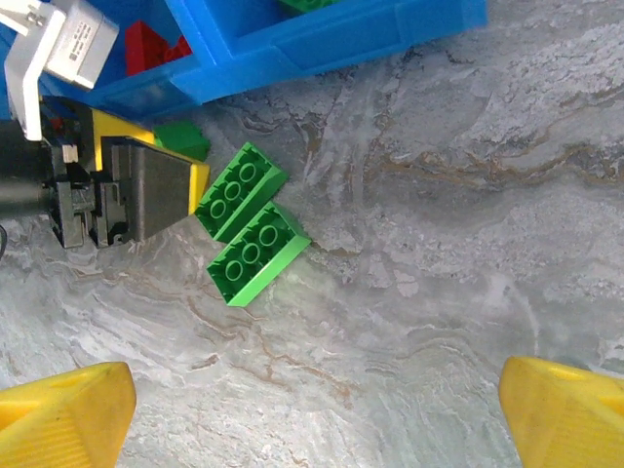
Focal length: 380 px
claw alignment to the green brick at pixel <180, 136>:
Left by 4.0 inches and up by 0.6 inches
measured fingertip distance to the green lego at pixel <271, 241>:
6.0 inches
jaw tips to the green brick at pixel <180, 136> forward along the gripper's axis:
8.8 inches
